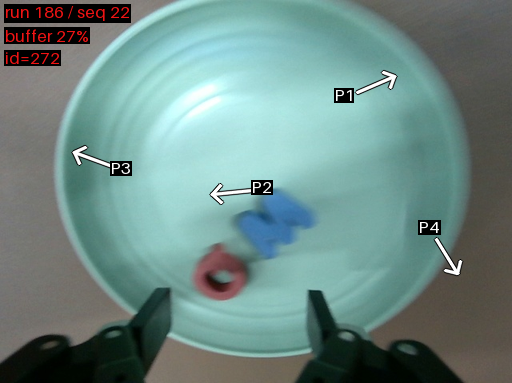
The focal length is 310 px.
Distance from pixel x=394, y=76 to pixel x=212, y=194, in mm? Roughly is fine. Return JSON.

{"estimate_mm": 108}

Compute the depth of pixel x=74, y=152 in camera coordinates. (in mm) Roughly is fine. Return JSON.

{"estimate_mm": 152}

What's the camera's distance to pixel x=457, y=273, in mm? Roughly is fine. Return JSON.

{"estimate_mm": 197}

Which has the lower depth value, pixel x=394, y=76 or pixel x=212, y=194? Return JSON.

{"estimate": "pixel x=394, y=76"}

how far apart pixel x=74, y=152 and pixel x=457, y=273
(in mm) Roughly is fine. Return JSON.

{"estimate_mm": 234}

